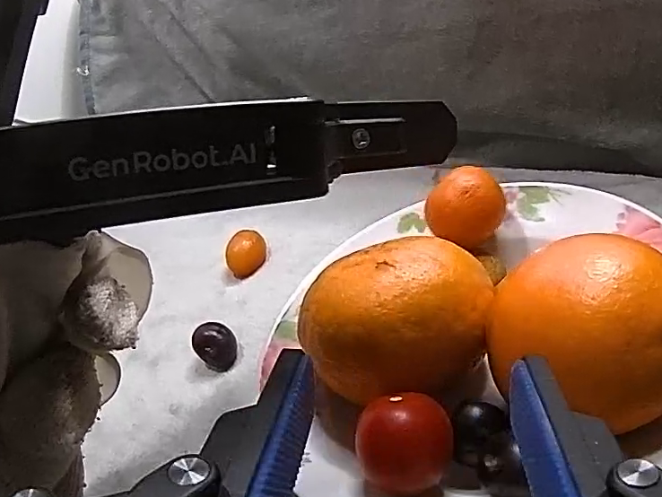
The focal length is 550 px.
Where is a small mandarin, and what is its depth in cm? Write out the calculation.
Location: (465, 205)
Endpoints: (433, 188), (501, 222)
Span in pixels = √((501 - 433)² + (222 - 188)²) = 76 px
True span ≈ 3.3 cm
Distance = focal length · true span / span in pixels = 550 · 3.3 / 76 = 23.9 cm
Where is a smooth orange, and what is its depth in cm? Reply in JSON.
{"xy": [597, 329], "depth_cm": 13.7}
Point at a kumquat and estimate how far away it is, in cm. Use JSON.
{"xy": [245, 253], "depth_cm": 31.4}
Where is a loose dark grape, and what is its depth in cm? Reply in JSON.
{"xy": [213, 347], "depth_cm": 25.3}
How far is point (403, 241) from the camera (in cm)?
19.9
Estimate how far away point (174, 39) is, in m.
0.438
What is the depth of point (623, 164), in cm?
30.1
